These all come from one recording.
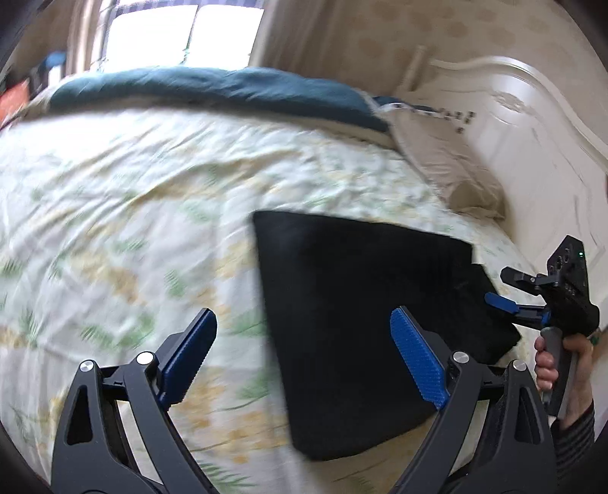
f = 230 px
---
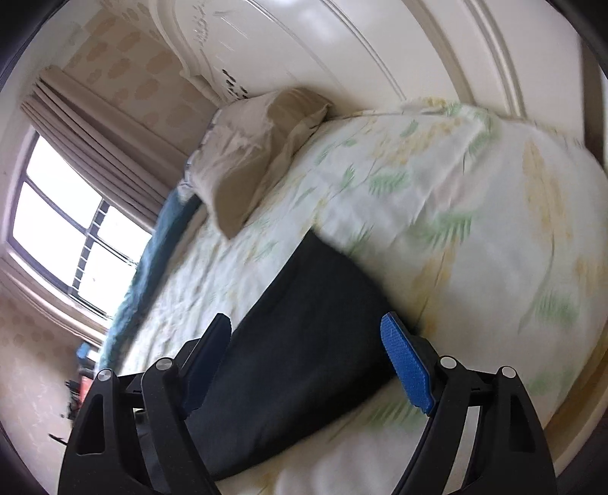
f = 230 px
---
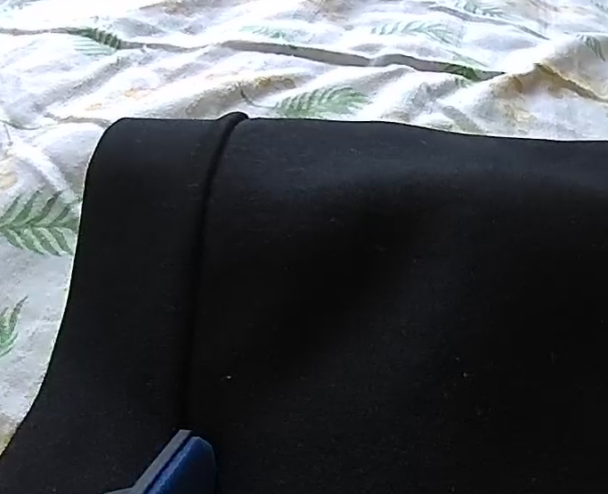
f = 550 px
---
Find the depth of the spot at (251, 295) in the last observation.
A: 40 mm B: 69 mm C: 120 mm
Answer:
C
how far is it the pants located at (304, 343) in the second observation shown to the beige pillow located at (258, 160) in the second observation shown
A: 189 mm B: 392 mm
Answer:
B
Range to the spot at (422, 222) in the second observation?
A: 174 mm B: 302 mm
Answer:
A
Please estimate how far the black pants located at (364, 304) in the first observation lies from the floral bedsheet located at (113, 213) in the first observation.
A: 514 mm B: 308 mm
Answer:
B
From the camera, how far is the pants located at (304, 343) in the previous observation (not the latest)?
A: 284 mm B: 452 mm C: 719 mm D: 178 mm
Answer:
D
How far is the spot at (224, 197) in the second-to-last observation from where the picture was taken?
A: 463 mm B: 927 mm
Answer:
A
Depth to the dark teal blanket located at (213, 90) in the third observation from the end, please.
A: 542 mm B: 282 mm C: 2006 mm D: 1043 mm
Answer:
A
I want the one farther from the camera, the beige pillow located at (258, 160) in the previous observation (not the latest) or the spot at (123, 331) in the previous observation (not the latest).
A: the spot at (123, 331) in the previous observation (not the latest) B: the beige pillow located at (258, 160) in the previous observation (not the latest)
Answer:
A
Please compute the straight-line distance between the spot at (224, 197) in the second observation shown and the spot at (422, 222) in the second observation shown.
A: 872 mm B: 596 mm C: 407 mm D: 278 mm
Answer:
C
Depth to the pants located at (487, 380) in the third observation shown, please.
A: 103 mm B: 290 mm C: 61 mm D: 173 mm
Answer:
A
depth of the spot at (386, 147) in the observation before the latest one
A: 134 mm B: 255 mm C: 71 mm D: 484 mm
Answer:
B
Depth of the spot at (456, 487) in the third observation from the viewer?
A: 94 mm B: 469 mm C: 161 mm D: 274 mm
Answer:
A
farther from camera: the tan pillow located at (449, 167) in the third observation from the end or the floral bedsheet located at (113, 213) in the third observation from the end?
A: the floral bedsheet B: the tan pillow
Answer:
B
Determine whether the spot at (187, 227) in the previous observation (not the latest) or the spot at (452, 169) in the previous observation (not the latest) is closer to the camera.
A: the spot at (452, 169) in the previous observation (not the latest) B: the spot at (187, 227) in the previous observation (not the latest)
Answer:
A
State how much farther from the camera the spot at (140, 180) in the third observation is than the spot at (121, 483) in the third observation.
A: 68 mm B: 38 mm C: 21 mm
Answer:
B
